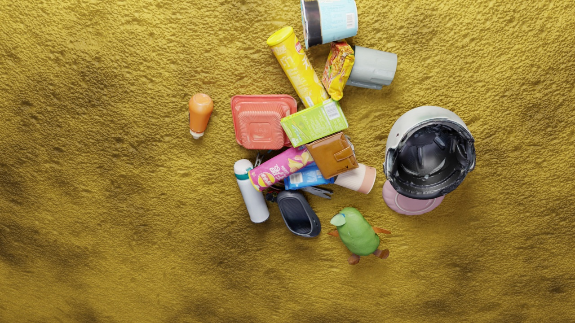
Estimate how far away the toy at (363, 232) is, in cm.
136.8
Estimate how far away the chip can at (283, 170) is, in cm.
117.5
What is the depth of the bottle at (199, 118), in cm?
116.0
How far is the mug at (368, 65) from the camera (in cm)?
101.9
